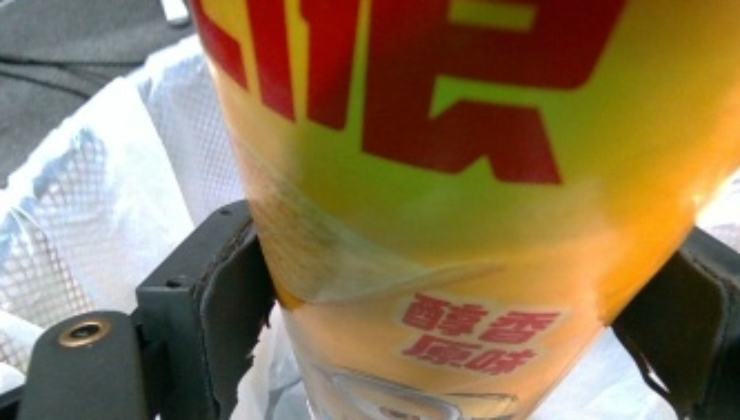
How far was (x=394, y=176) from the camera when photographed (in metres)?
0.047

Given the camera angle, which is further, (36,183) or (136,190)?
(136,190)

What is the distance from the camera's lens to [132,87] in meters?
0.164

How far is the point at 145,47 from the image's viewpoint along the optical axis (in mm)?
1533

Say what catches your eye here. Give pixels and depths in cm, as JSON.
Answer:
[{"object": "bag", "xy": [70, 192], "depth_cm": 14.6}, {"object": "can", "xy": [450, 105], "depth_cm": 4.0}]

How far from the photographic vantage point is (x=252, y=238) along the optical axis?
0.085m

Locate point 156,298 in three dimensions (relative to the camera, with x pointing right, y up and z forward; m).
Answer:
(-0.030, -0.013, 0.070)

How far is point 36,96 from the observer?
140.6cm

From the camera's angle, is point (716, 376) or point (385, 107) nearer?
point (385, 107)

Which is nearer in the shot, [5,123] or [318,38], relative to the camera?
[318,38]

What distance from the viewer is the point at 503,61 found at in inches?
1.42

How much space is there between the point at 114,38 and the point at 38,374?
176.4cm

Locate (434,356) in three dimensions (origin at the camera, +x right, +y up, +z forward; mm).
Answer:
(9, -21, 69)

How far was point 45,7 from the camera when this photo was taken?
163.0 centimetres

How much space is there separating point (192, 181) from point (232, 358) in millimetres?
125

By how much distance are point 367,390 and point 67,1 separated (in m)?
2.003

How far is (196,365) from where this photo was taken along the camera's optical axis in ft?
0.237

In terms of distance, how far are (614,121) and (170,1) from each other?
6.134 ft
